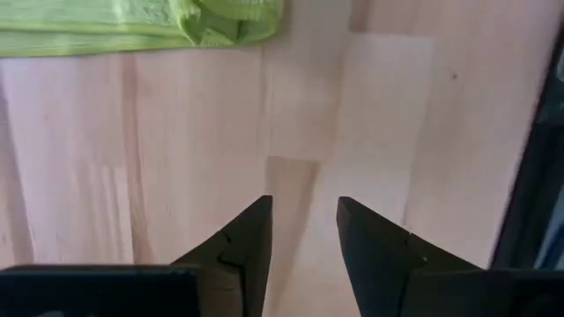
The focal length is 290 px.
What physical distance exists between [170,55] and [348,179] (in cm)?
11.7

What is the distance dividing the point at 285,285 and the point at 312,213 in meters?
0.052

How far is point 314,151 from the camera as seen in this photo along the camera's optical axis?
15.1 centimetres

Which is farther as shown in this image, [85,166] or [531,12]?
[85,166]

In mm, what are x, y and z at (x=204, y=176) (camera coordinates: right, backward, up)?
(-47, -168, -9)

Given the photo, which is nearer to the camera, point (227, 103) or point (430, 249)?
point (430, 249)

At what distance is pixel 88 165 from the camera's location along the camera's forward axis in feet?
0.600

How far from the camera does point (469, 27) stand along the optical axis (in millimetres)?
124

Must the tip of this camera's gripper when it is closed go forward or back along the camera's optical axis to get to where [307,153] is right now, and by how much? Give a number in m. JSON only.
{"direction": "forward", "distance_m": 0.043}

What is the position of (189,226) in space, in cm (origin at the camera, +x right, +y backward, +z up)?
(-6.0, -17.9, -4.1)

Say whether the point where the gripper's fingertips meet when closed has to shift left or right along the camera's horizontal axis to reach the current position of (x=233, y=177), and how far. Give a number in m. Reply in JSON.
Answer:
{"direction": "left", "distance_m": 0.039}

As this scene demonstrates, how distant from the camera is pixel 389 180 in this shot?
147 millimetres

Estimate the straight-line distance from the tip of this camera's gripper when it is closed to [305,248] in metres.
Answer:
0.065

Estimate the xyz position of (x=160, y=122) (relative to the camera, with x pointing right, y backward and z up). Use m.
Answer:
(-0.072, -0.165, 0.023)

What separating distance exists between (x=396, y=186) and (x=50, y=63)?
21.2cm

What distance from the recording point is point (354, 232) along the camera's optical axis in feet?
0.287

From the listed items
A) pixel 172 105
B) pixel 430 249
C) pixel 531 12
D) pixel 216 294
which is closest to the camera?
pixel 216 294

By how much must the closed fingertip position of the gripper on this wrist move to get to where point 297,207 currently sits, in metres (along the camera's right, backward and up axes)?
(-0.003, -0.051, -0.007)

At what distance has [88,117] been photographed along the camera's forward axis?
17.4cm

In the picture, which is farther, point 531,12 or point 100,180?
point 100,180

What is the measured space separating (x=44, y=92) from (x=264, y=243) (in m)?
0.185

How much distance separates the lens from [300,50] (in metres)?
0.140

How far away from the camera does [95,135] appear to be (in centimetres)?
17.6

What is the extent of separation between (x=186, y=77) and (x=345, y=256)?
0.123m

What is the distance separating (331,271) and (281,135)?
85 millimetres

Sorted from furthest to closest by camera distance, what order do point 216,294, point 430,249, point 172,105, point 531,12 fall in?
point 172,105, point 531,12, point 430,249, point 216,294

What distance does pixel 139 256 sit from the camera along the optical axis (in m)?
0.193
